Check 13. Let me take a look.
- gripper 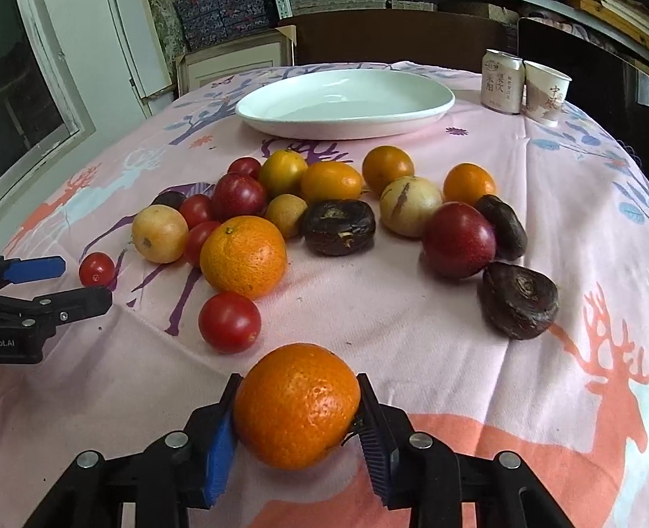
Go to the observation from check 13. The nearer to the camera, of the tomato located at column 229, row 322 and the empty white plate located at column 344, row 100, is the tomato.
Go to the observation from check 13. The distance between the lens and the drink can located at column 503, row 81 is 12.5 inches.
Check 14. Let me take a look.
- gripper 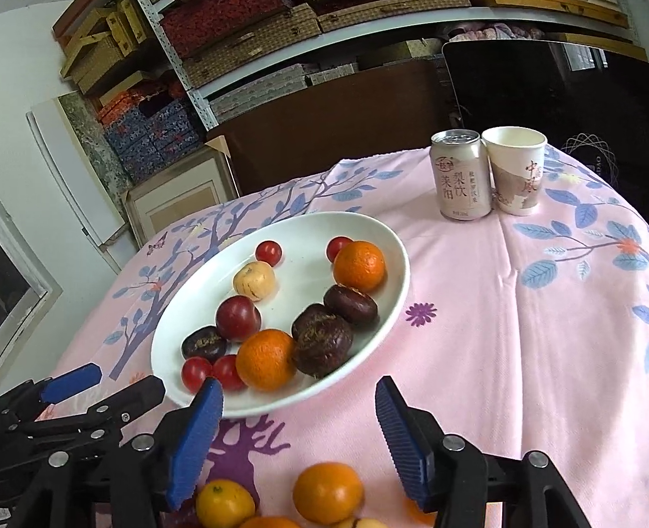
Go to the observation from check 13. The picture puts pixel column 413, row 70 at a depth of 19.8 inches.
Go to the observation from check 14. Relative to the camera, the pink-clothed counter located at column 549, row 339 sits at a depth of 6.8 inches.
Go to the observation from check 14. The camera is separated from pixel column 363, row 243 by 10.2 inches.
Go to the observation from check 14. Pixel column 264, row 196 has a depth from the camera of 21.8 inches.
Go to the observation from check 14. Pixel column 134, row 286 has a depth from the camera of 18.8 inches.
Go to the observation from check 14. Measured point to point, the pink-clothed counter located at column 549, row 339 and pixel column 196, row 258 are 18.5 inches apart.
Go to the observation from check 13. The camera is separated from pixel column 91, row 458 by 2.0 inches.
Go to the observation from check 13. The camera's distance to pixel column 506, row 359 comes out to 4.9 inches.
